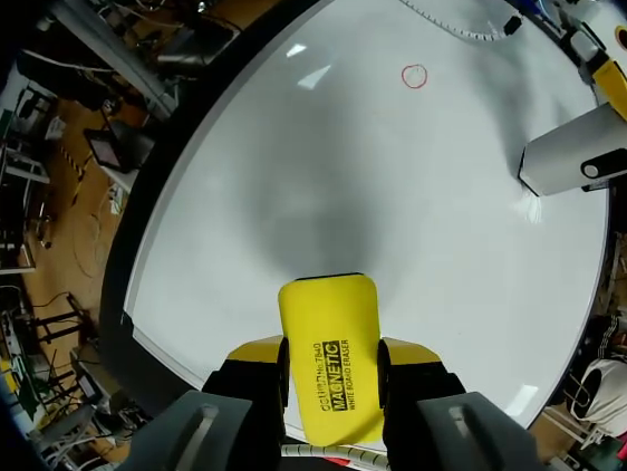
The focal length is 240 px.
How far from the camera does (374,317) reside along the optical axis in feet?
0.33

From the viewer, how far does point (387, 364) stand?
3.15 inches

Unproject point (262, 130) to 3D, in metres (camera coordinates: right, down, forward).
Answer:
(-0.045, -0.091, 0.187)

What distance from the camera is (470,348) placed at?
170 millimetres

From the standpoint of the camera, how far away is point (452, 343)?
17.1 cm

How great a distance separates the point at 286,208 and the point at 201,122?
12.6 centimetres

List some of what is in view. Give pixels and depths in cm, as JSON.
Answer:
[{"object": "yellow eraser", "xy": [326, 333], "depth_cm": 9.9}]

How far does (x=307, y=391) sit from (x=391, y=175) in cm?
16.4

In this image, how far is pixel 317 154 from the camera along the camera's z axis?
7.22 inches

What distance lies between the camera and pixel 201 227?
187 millimetres

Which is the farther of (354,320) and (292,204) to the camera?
(292,204)

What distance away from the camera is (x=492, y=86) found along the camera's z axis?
176 mm

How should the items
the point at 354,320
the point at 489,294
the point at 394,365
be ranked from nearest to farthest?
the point at 394,365
the point at 354,320
the point at 489,294

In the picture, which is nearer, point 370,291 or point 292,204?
point 370,291

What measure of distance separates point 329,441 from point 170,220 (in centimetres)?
21.1

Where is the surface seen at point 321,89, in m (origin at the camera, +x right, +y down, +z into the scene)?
(0.005, -0.133, 0.186)

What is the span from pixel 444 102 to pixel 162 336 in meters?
0.37

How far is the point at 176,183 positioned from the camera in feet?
0.62
